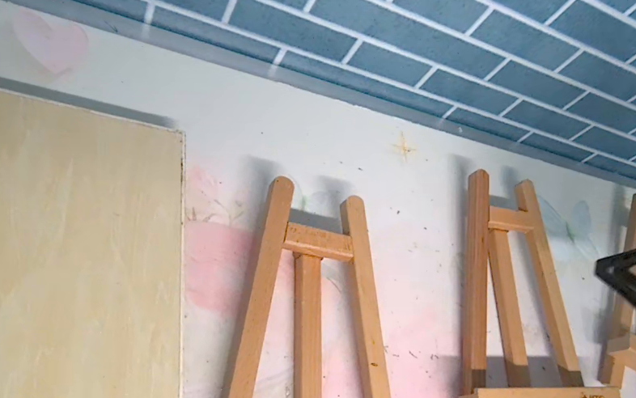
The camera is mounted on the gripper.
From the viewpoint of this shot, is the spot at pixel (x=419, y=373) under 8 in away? no
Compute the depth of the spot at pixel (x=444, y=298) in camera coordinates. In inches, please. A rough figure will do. about 21 in
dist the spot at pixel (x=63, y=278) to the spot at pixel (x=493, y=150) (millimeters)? about 492 mm
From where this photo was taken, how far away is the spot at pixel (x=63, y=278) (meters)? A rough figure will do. about 0.37 m
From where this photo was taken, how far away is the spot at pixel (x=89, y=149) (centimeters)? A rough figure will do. about 41 cm
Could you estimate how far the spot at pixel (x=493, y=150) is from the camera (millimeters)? about 664 mm
